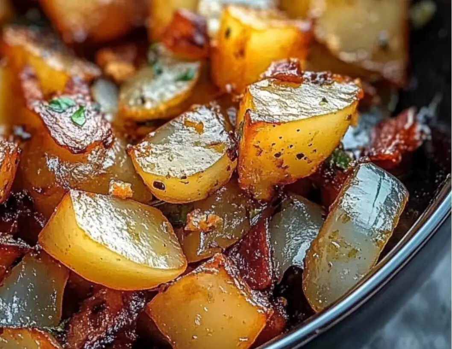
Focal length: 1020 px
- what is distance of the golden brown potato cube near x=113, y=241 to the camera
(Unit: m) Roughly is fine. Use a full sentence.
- In this image, the depth of the golden brown potato cube near x=113, y=241 is roughly 0.19 metres.
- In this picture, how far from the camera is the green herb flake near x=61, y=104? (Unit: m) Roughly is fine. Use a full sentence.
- In this image, the depth of the green herb flake near x=61, y=104 is roughly 0.22 metres.
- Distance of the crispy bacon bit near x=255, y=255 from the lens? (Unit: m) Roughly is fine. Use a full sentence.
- From the viewpoint of this photo, the crispy bacon bit near x=255, y=255 is 0.20 metres away.
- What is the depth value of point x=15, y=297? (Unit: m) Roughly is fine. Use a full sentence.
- The estimated depth of point x=15, y=297 from the camera is 0.20 metres.
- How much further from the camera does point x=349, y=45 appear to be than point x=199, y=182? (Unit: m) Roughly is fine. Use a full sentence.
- Along the optical axis, point x=349, y=45 is offset behind point x=199, y=182 by 0.05 metres.
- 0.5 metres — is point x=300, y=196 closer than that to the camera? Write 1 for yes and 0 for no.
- 1
